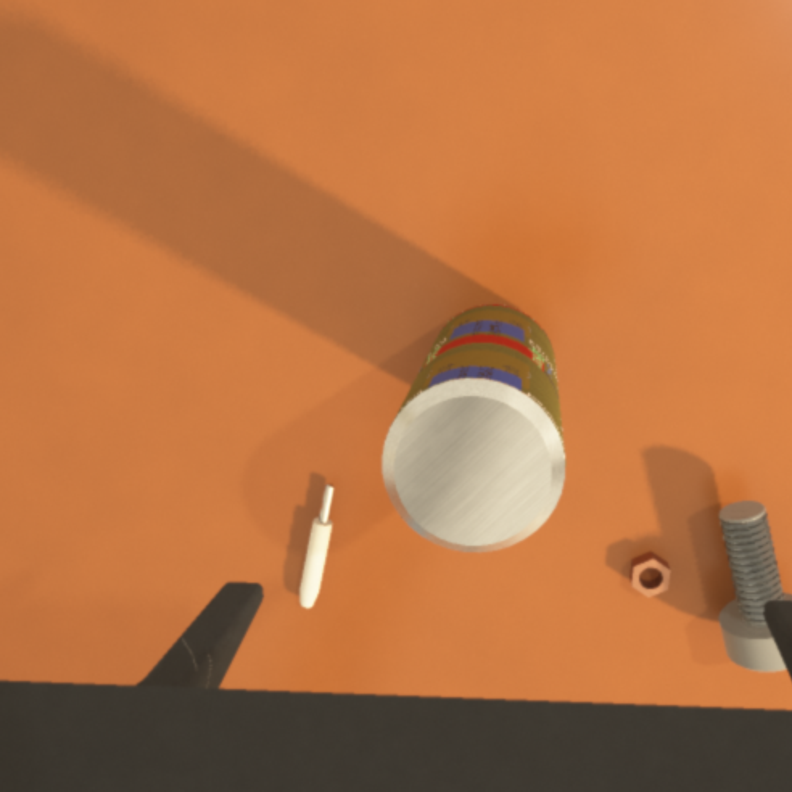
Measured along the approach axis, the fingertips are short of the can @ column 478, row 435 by 10.6 centimetres.
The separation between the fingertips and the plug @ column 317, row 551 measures 26.9 centimetres.
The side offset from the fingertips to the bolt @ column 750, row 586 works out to 9.7 centimetres right.
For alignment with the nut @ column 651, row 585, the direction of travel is right.
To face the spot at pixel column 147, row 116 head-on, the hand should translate 15.3 centimetres left and 7.8 centimetres up.
